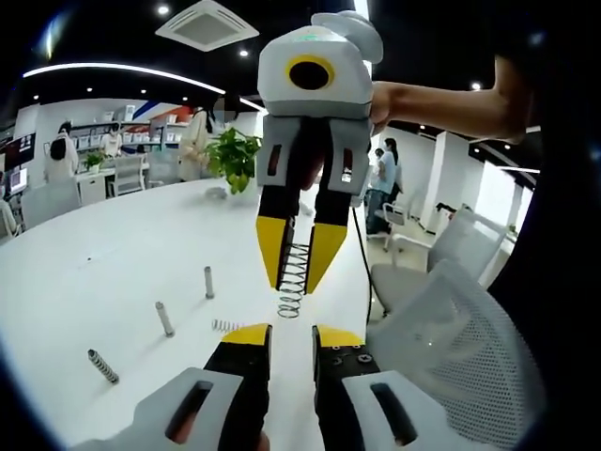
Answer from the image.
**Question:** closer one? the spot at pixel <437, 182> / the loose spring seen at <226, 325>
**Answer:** loose spring seen at <226, 325>

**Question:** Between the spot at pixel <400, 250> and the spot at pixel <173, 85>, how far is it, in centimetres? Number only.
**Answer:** 652.5

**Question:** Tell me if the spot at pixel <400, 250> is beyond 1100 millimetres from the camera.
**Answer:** yes

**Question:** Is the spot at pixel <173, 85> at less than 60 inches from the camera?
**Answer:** no

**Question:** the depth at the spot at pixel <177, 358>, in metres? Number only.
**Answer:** 0.179

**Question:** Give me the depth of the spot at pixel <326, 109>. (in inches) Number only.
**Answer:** 4.6

